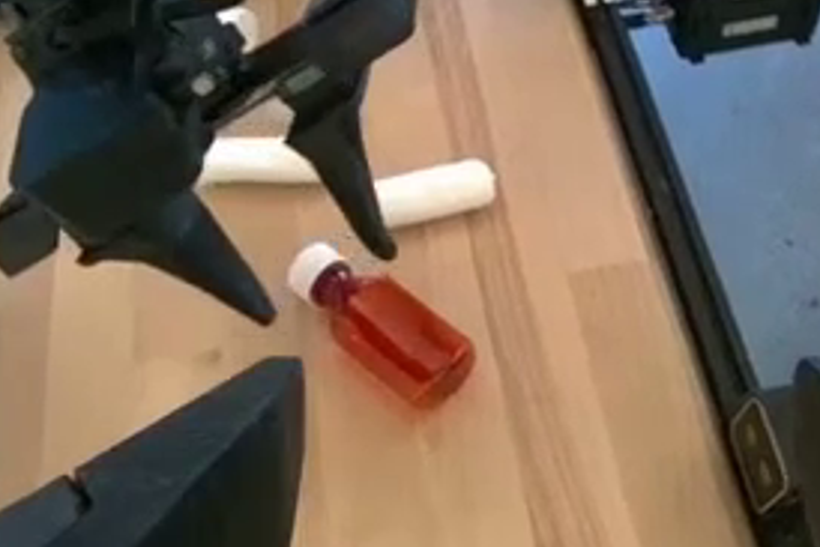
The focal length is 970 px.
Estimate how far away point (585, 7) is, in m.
0.628
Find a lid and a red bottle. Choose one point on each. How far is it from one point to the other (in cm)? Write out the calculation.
Lid: pixel (318, 255), depth ~ 49.9 cm
Red bottle: pixel (399, 339), depth ~ 47.8 cm
Offset across the image ~ 5.9 cm
Depth offset = 49.9 - 47.8 = 2.1 cm
Straight-line distance = sqrt(offset across the image**2 + depth offset**2) = sqrt(5.9**2 + 2.1**2) = 6.3 cm
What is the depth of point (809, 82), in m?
1.615
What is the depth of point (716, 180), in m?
1.523
